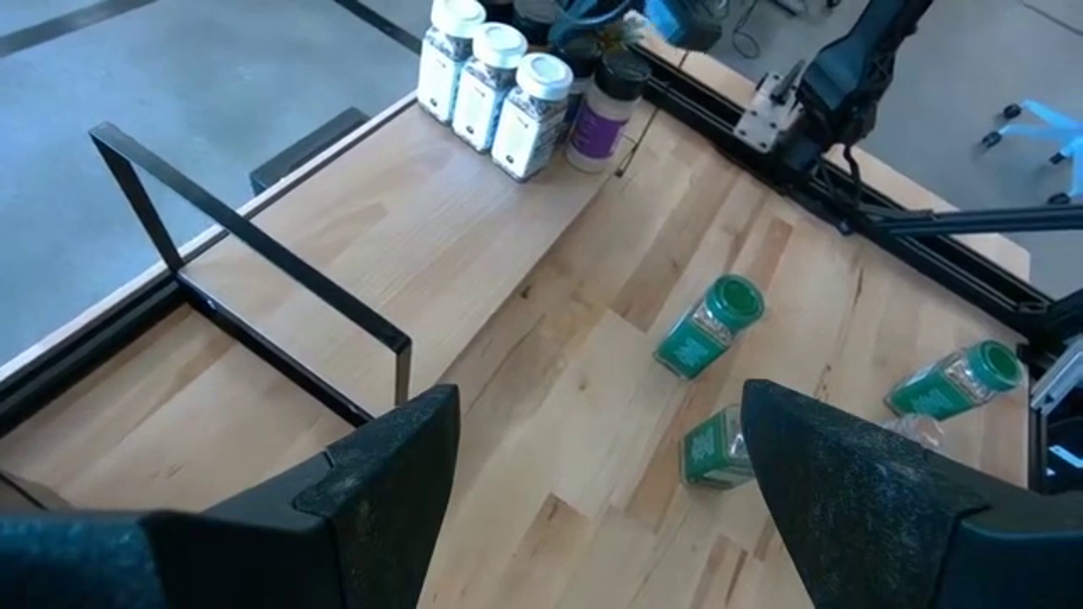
- Between the purple label seen at <596, 132> and the dark-lidded spice jar seen at <728, 310>, which is nearer the lens?
= dark-lidded spice jar
- Determine whether the dark-lidded spice jar seen at <728, 310> is narrower than 20 millimetres. Reply YES or NO.
= NO.
